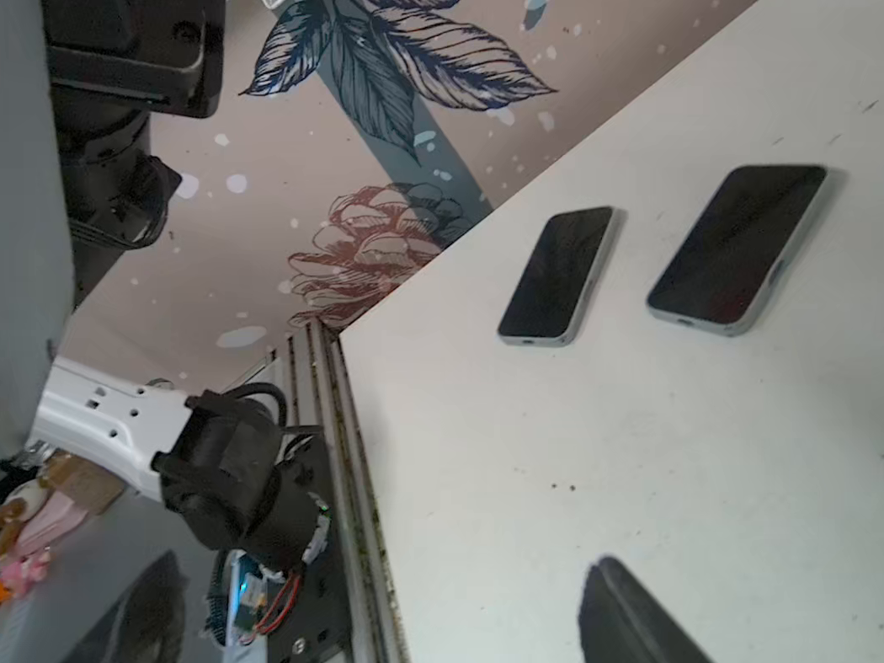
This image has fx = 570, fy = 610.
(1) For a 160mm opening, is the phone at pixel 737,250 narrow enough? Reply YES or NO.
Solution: YES.
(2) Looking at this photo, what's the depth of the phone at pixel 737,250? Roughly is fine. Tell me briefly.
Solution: Around 411mm.
